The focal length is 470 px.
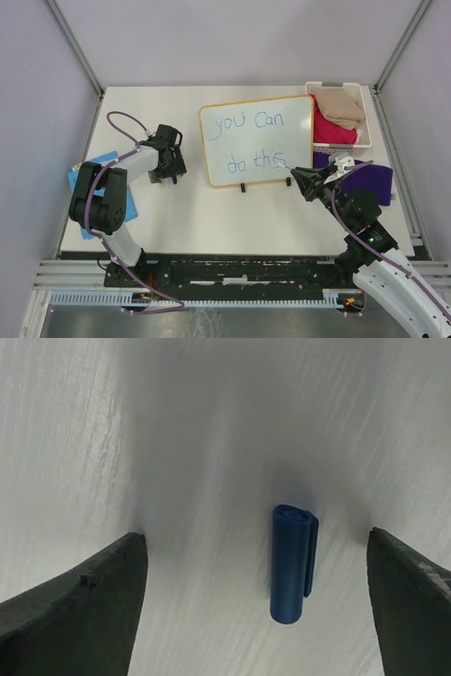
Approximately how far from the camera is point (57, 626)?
8.9cm

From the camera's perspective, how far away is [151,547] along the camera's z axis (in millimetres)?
154

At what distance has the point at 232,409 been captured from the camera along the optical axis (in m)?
0.129

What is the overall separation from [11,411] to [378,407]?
103mm

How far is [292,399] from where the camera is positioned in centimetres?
12.7

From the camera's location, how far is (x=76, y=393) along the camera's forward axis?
13.0cm

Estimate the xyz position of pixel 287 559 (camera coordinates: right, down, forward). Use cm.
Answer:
(2.0, 1.6, 14.6)

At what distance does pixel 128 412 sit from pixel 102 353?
0.67 inches

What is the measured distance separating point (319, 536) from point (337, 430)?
3.6 cm

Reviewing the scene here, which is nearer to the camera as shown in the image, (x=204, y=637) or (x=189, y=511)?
(x=189, y=511)

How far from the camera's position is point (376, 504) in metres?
0.141

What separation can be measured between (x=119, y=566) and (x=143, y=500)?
28 millimetres

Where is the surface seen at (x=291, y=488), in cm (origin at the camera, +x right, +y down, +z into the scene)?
(2.0, -0.6, 14.0)

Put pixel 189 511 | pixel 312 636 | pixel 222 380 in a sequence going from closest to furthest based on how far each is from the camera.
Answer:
pixel 222 380
pixel 189 511
pixel 312 636

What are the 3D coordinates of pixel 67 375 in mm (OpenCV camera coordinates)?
(-43, -36, 127)

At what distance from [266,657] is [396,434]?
0.317 feet

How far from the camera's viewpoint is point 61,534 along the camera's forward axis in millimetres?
153

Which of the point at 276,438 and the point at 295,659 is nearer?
the point at 276,438

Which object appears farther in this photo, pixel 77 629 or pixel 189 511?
pixel 189 511

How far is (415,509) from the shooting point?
14.1cm

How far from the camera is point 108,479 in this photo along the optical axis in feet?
0.467

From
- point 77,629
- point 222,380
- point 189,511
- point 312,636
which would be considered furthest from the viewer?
point 312,636

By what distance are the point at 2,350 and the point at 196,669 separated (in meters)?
0.128
